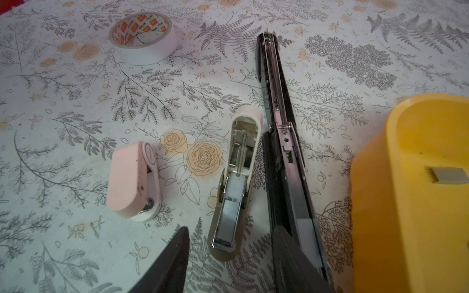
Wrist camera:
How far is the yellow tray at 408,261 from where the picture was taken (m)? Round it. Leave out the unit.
0.07
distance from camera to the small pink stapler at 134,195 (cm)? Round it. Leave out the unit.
12
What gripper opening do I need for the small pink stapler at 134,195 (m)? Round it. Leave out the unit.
0.04
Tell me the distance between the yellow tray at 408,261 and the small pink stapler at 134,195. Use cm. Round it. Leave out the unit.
16
